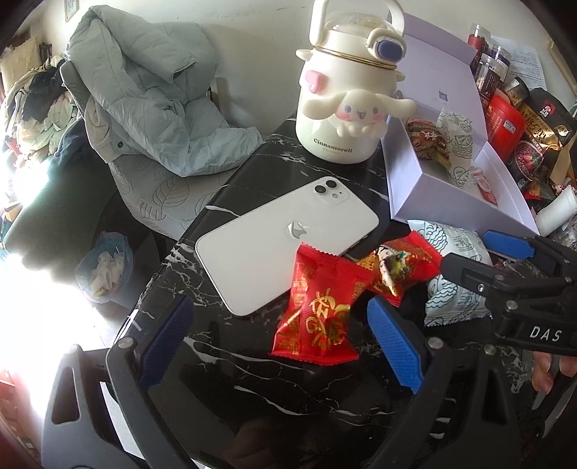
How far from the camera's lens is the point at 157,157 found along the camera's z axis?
0.481 metres

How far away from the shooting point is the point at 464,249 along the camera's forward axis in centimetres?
12.3

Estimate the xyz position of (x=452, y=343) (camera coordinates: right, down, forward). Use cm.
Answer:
(14.3, 9.4, 12.6)

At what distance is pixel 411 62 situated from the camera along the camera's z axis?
26.8 cm

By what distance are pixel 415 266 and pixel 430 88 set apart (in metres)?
0.347

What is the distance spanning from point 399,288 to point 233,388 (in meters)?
0.126

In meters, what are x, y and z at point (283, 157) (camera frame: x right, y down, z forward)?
(0.001, -0.081, 0.236)

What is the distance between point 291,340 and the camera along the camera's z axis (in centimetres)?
12.3

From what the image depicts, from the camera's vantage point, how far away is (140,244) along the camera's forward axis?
0.726m

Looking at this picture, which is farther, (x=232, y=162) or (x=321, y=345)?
(x=232, y=162)

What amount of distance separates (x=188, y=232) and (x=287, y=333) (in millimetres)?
115

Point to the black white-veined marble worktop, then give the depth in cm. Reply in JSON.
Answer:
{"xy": [224, 382], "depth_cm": 11.3}

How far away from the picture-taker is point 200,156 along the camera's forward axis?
22.81 inches

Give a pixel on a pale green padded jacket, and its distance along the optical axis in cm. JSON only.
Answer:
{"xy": [144, 101], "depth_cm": 41.1}

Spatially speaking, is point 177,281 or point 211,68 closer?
point 177,281

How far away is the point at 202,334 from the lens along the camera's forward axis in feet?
0.427

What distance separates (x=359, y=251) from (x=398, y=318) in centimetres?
9.4

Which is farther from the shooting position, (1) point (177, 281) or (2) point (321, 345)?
(1) point (177, 281)

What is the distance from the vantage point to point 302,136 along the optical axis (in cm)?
22.1
